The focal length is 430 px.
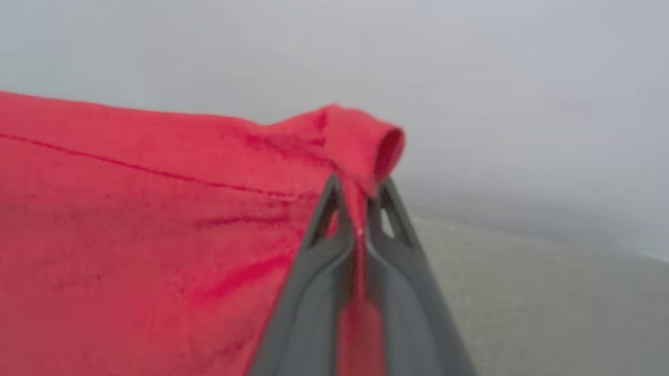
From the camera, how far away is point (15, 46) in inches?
22.70

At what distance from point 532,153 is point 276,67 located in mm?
333

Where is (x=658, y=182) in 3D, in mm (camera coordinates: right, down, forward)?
(404, -6, 505)

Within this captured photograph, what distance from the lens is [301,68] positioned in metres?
0.500

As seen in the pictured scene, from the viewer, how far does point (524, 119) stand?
48.2 centimetres

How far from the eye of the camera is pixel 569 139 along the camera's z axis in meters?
0.489

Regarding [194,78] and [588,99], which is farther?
[194,78]

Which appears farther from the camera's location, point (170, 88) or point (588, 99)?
point (170, 88)

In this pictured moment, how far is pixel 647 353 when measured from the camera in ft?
1.100

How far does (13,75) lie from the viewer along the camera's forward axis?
2.035 ft

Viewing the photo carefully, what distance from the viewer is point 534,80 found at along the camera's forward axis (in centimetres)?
44.4

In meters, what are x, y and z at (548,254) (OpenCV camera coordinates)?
(0.207, 0.064, 0.407)

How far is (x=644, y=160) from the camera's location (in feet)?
1.593

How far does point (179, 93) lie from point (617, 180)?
1.897 feet

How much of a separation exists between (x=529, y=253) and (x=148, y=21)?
0.494 metres

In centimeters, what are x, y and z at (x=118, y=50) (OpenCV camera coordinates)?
(-27.6, -17.7, 54.0)

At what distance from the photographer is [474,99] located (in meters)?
0.479

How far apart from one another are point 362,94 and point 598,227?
387 mm

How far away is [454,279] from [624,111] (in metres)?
0.277

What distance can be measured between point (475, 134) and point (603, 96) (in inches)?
5.64
